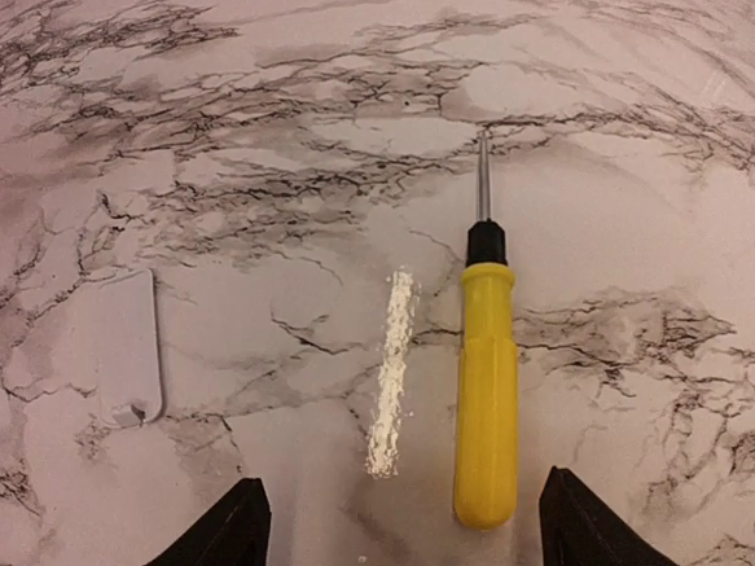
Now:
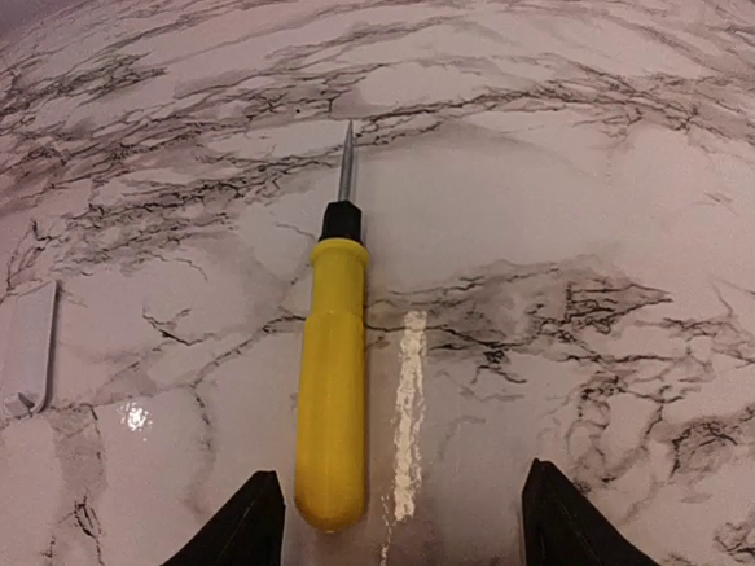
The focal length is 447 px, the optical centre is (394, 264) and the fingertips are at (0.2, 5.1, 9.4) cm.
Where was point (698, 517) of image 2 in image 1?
[745, 508]
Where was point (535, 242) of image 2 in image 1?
[639, 272]
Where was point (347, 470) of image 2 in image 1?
[510, 476]
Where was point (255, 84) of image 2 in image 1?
[352, 64]
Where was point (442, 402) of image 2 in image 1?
[575, 412]
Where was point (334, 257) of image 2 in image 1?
[490, 281]
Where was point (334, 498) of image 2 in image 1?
[498, 501]
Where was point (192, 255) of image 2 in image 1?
[320, 256]
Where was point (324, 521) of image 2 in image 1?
[486, 522]
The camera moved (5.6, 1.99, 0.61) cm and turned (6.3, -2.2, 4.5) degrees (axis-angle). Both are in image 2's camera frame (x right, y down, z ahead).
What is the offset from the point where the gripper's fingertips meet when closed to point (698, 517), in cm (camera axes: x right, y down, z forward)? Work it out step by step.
Match in image 1: (745, 508)
Lens distortion: too large to triangulate
Depth ≈ 9.1 cm
Right of the camera ≈ 8.5 cm
Down from the camera ≈ 7.1 cm
From the fingertips = (right, down, depth) - fingertips = (8.5, 7.1, 9.1) - (0.2, 5.1, 9.4) = (8.3, 2.0, -0.3) cm
Between the fingers? no
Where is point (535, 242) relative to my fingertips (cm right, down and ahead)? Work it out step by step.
Match in image 1: (639, 272)
Lens distortion: too large to triangulate
Depth ≈ 15.0 cm
Right of the camera ≈ 4.9 cm
Down from the camera ≈ -0.8 cm
From the fingertips = (right, down, depth) - fingertips = (4.9, -0.8, 15.0) - (0.2, 5.1, 9.4) = (4.7, -5.9, 5.6) cm
Between the fingers? no
